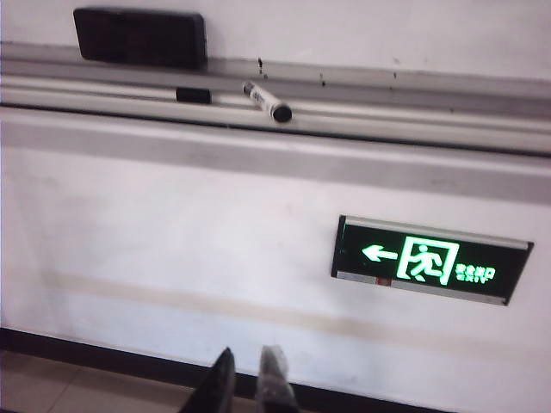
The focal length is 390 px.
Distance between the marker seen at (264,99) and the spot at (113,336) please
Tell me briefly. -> Roughly 907 mm in a straight line.
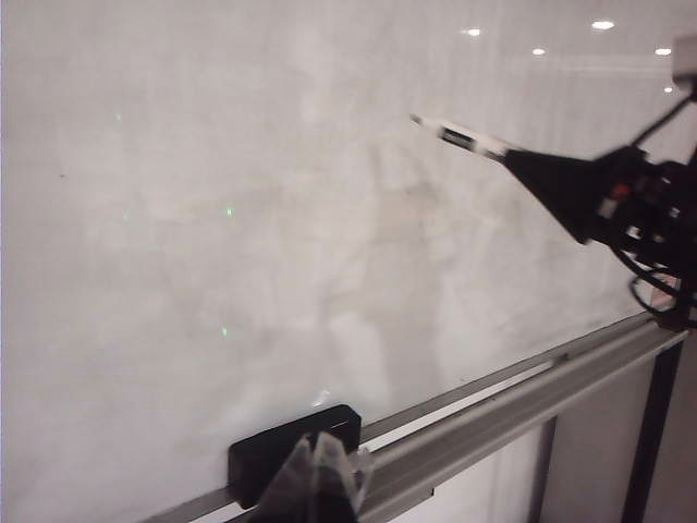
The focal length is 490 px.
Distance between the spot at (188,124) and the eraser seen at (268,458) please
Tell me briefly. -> Roughly 271 mm in a straight line.
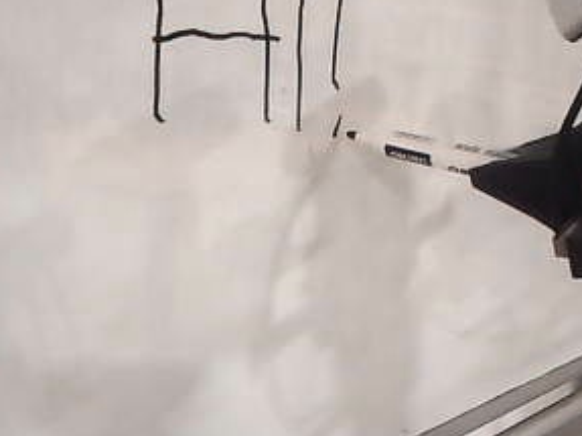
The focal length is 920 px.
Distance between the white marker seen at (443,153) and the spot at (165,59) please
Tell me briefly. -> Roughly 153 mm in a straight line.
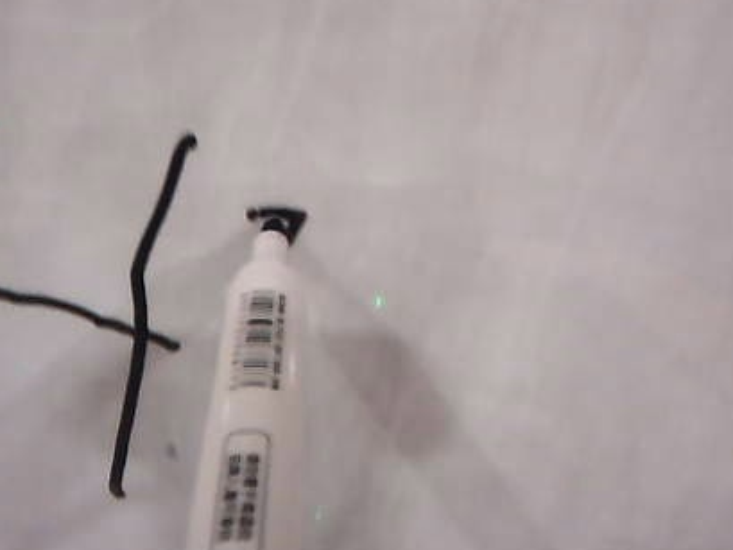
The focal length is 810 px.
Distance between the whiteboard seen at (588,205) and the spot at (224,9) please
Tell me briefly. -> Roughly 80 mm in a straight line.
